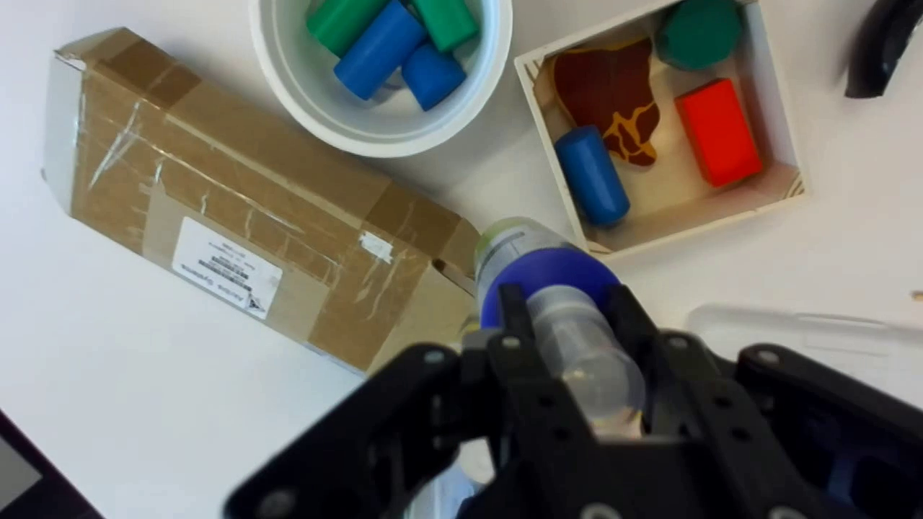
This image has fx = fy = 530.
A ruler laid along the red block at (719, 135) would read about 0.064 meters.
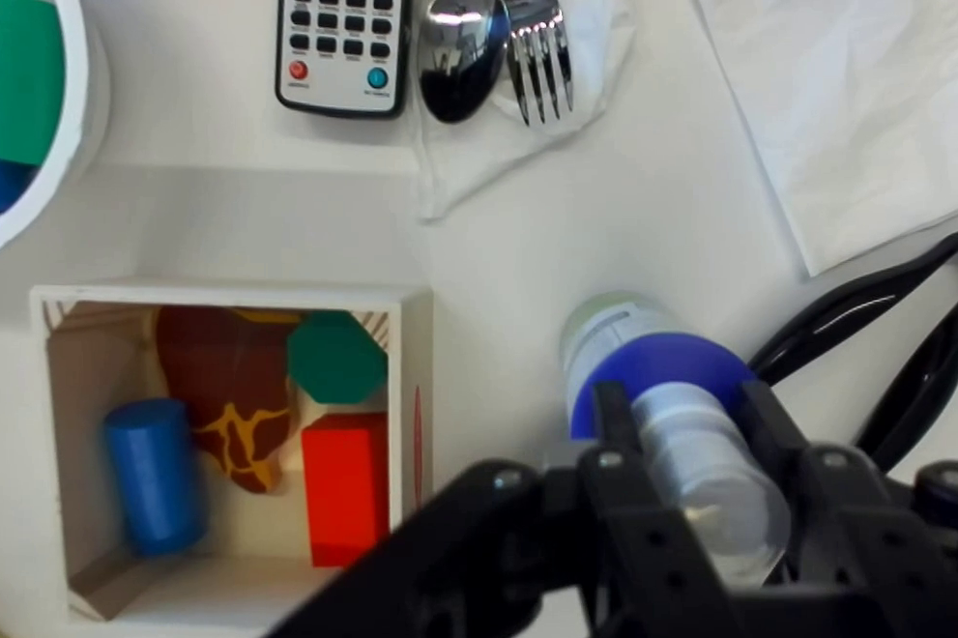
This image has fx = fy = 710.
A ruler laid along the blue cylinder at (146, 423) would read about 0.065 meters.
